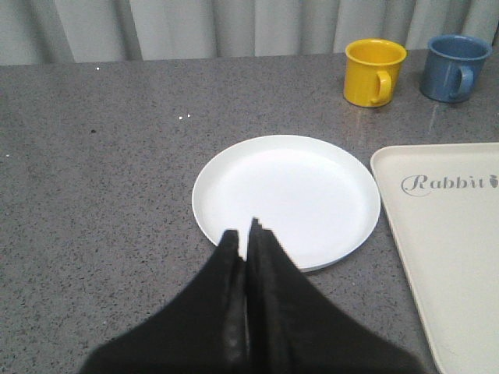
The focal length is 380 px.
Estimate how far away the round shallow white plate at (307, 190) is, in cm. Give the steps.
True size ≈ 18.3 cm
Opposite edges: (196, 180), (377, 219)
Size in pixels = √((377 - 196)² + (219 - 180)²) = 185 px
Distance from the camera = focal length × true size / size in pixels = 380 × 18.3 / 185 = 37.6 cm
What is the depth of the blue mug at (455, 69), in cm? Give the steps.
True size ≈ 9.3 cm
Opposite edges: (449, 102), (462, 35)
Size in pixels = √((462 - 449)² + (102 - 35)²) = 68 px
Distance from the camera = focal length × true size / size in pixels = 380 × 9.3 / 68 = 52.0 cm
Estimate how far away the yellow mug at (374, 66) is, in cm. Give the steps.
True size ≈ 9.5 cm
Opposite edges: (373, 107), (376, 38)
Size in pixels = √((376 - 373)² + (107 - 38)²) = 69 px
Distance from the camera = focal length × true size / size in pixels = 380 × 9.5 / 69 = 52.3 cm
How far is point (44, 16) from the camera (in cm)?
64.7
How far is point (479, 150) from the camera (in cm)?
43.1
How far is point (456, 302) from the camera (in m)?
0.30
